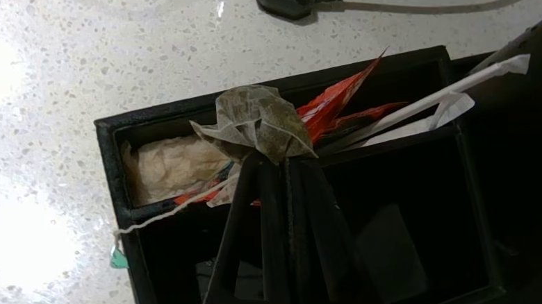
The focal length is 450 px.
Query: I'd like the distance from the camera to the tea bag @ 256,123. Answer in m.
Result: It's about 0.13 m away.
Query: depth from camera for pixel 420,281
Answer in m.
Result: Depth: 0.26 m.
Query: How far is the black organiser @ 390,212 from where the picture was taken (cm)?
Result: About 26 cm.
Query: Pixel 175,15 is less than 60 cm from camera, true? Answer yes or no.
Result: yes
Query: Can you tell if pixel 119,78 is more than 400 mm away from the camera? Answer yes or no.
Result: no
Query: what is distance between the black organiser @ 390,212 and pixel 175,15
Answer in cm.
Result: Straight line: 19 cm.
